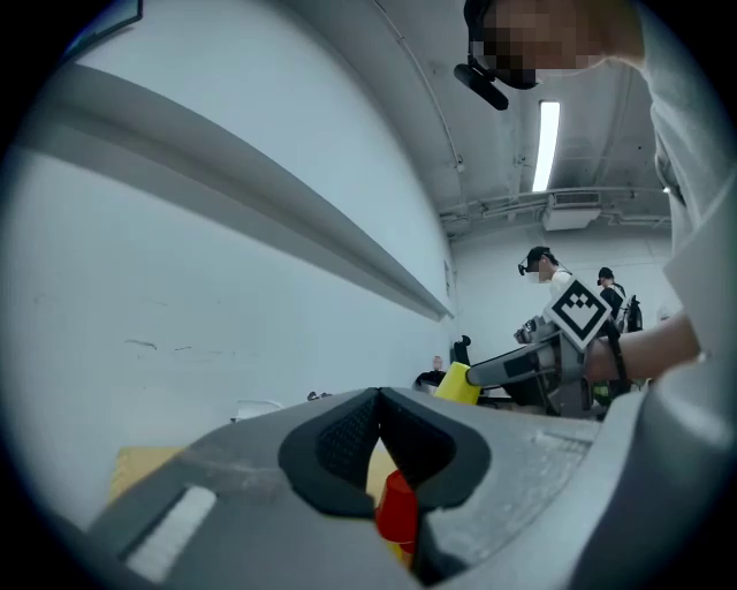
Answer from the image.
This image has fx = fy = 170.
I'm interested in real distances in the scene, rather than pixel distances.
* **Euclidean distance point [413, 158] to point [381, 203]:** 149 centimeters
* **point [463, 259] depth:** 301 centimeters
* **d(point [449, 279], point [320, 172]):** 256 centimeters
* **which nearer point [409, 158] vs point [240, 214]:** Point [240, 214]
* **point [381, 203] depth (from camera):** 85 centimeters
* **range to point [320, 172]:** 49 centimeters
